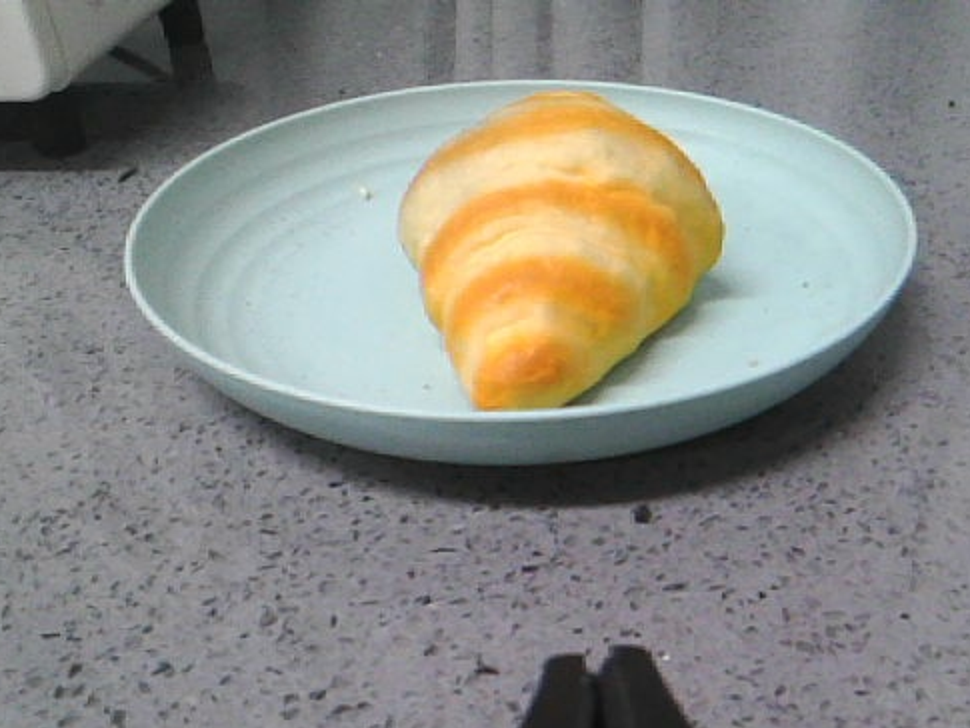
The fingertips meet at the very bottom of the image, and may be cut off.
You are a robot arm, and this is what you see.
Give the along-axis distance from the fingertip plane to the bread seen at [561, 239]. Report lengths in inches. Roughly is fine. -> The bread seen at [561, 239]: 5 inches.
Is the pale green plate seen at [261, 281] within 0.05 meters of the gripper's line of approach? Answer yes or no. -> no
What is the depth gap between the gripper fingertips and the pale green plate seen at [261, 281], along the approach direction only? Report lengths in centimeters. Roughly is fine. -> The pale green plate seen at [261, 281]: 18 centimeters.
